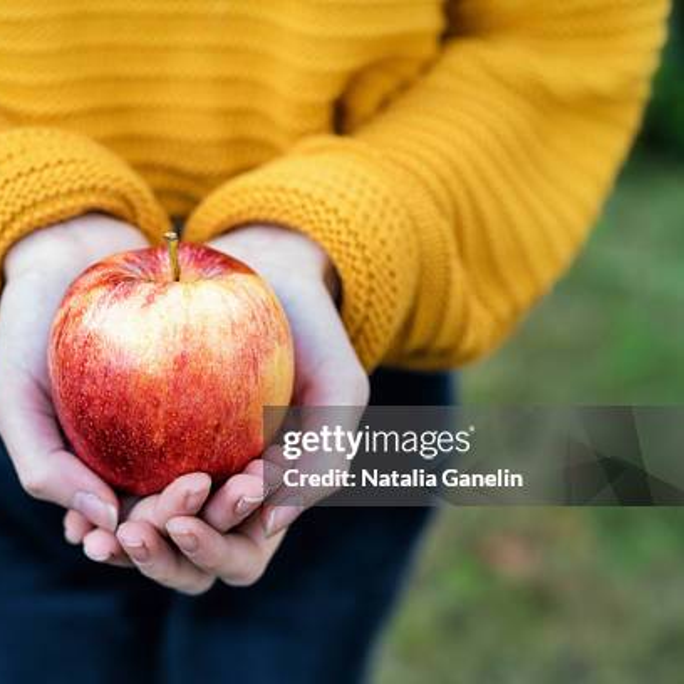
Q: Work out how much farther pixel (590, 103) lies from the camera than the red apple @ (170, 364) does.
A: about 0.103 meters
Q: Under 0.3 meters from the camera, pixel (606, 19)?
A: no
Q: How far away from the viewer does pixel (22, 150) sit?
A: about 0.631 meters
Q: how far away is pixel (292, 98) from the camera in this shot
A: about 0.663 meters
